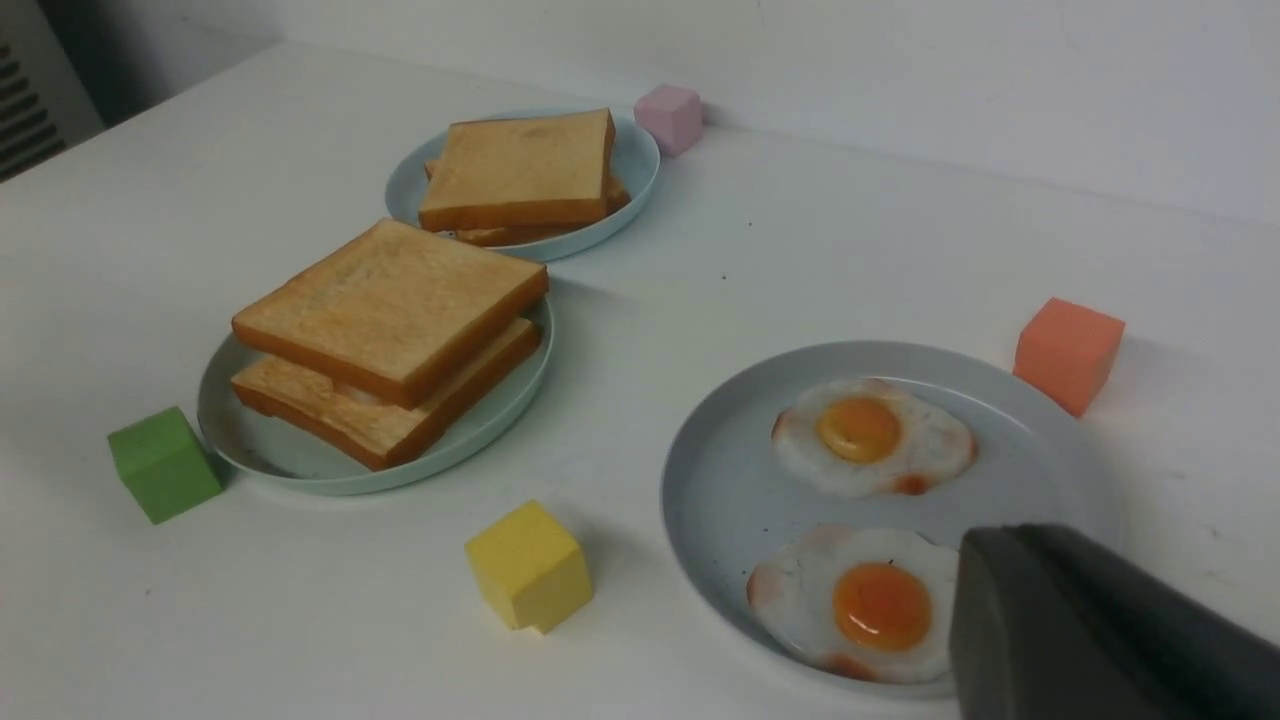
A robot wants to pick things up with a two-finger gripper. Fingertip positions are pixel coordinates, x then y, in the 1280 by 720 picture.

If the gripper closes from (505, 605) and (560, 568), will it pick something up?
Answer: No

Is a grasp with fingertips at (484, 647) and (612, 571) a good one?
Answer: Yes

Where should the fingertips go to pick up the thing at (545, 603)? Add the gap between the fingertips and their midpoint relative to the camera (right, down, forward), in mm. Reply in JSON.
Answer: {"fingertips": [[473, 630], [589, 545]], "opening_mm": 59, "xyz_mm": [-52, 87, 377]}

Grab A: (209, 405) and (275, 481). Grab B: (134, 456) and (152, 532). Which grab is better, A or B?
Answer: B

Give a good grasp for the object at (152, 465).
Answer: [[87, 472], [197, 532]]

